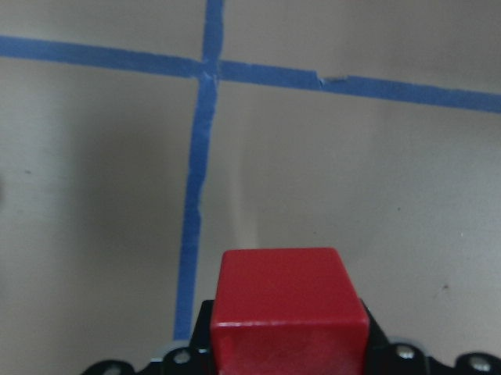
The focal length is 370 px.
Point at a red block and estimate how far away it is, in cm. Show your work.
Location: (290, 316)
Edge pixels: (213, 311), (365, 311)
Size in the image = 365 - 213 = 152 px
True size ≈ 5.1 cm
Depth = focal length * true size / size in the image = 370 * 5.1 / 152 = 12.4 cm
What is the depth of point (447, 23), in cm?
18.9
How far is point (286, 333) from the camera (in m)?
0.12
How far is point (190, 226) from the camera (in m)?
0.21
